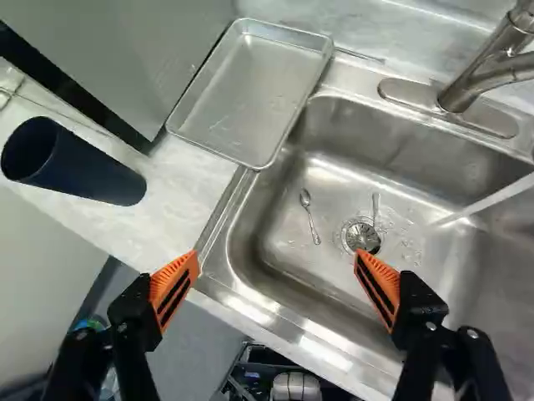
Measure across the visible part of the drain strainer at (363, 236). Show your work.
Real size ≈ 10.1 cm
Endpoints: (342, 235), (380, 238)
Apparent size = √((380 − 342)² + (238 − 235)²) = 38 px
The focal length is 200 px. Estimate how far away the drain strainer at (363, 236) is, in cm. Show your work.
Depth = focal length × real size ÷ apparent size = 200 × 10.1 ÷ 38 = 53.2 cm
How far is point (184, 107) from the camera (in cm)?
40.5
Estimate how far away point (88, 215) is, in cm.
38.8
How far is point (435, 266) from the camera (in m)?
0.495
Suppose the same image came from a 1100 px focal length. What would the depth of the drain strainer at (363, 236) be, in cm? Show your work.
Depth = focal length × real size ÷ apparent size = 1100 × 10.1 ÷ 38 = 292.4 cm
